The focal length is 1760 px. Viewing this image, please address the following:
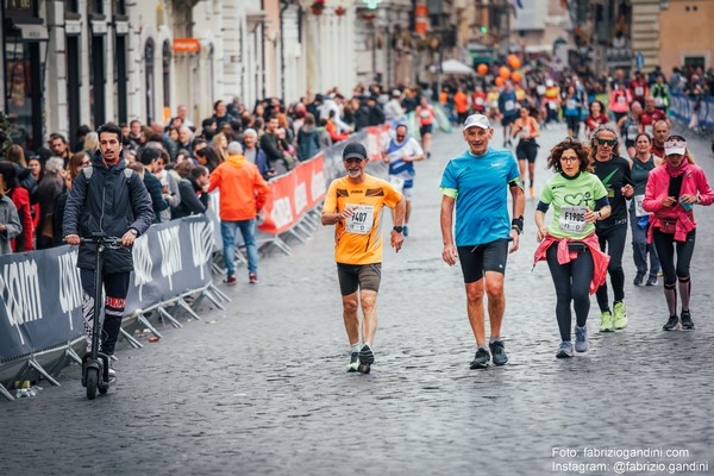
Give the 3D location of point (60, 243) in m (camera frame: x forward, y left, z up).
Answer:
(17.20, 2.90, -0.05)

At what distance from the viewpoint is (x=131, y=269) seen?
1236 cm

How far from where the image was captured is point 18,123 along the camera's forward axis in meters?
26.9

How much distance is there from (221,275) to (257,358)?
6925 mm

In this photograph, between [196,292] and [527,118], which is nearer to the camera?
[196,292]

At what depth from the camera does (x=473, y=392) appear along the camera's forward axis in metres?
11.4

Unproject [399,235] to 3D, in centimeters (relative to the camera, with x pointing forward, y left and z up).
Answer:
(1291, -31, 2)

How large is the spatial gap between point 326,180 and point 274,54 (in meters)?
23.9

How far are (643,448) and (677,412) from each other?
113cm

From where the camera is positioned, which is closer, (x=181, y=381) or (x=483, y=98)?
(x=181, y=381)

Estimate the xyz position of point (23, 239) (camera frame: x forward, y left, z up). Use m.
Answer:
(15.82, 3.00, -0.02)

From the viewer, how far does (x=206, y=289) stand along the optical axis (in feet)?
58.5

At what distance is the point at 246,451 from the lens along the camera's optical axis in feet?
32.1

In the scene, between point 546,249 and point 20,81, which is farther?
point 20,81

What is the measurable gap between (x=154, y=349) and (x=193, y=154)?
9.10m

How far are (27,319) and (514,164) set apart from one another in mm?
3673

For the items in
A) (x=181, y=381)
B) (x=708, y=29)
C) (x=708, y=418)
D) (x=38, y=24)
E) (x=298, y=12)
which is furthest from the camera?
(x=708, y=29)

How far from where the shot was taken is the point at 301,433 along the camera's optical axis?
10.2 metres

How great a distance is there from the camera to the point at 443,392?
11.5 m

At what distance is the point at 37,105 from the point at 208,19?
51.0ft

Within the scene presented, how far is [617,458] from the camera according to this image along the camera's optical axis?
9.05 metres

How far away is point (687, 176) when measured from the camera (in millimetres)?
14328

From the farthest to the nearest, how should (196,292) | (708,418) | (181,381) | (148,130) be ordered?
(148,130) > (196,292) > (181,381) > (708,418)
